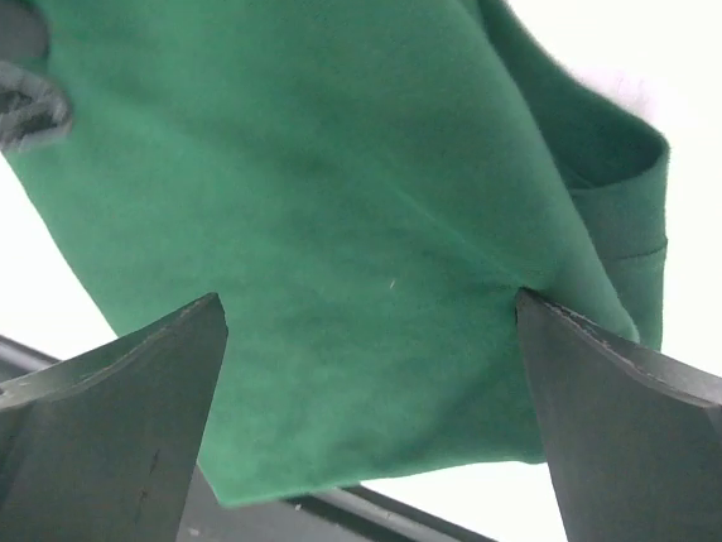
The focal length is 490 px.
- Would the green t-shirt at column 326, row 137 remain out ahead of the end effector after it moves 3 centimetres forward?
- yes
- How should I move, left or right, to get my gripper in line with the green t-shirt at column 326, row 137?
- Going by the photo, left.
